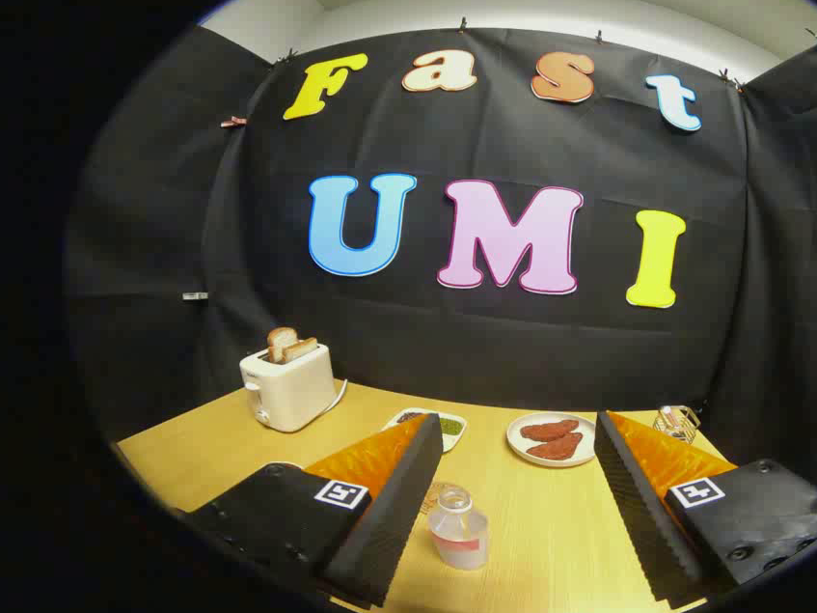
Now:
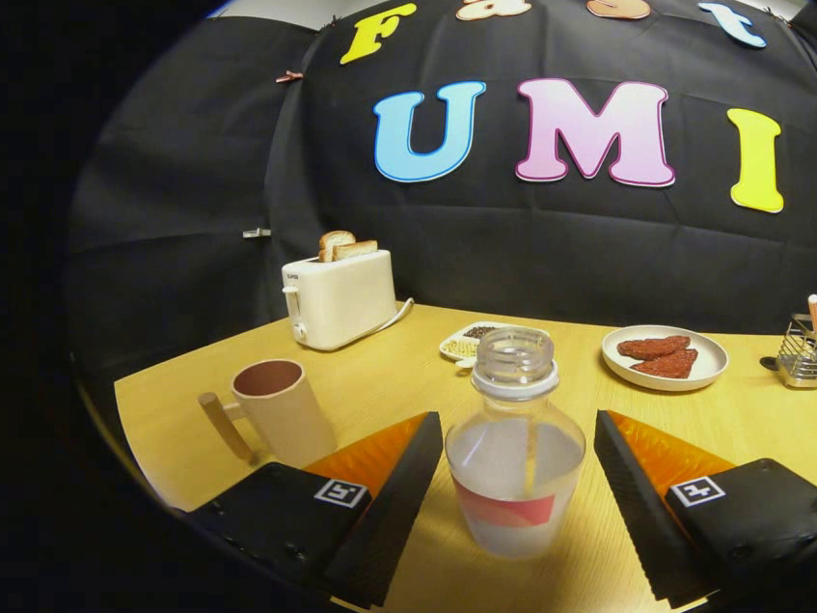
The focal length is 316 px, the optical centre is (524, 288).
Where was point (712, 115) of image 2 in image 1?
[622, 218]
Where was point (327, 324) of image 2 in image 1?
[287, 414]
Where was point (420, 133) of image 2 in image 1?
[352, 225]
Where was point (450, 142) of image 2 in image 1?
[380, 240]
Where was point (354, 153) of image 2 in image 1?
[290, 232]
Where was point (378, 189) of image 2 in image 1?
[312, 273]
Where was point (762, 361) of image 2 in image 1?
hidden
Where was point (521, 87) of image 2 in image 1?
[449, 188]
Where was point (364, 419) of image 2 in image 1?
hidden
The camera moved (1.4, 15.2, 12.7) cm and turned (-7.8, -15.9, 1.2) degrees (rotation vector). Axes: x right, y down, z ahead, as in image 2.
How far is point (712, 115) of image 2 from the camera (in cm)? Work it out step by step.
In image 1: (622, 218)
Lens distortion: too large to triangulate
Depth ≈ 53.6 cm
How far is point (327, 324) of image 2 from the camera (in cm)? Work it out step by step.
In image 1: (287, 414)
Lens distortion: too large to triangulate
Depth ≈ 45.2 cm
